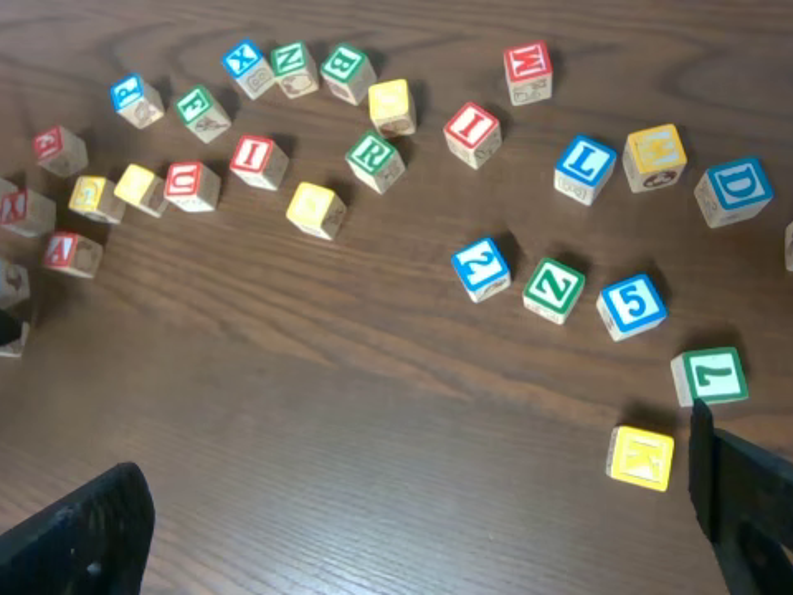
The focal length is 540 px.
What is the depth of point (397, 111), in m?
0.40
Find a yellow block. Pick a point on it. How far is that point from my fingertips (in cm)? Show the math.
Where the fingertips would meet: at (401, 491), depth ~ 9.5 cm
Yellow block: at (643, 458), depth ~ 30.5 cm
Ahead = object depth - fingertip depth = 30.5 - 9.5 = 21.0 cm
Right of the fingertips ~ 13.8 cm
Down from the fingertips ~ 5.9 cm
Straight-line distance = sqrt(ahead**2 + right**2 + down**2) = sqrt(21.0**2 + 13.8**2 + 5.9**2) = 25.8 cm
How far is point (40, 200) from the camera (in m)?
0.48
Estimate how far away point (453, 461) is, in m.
0.36
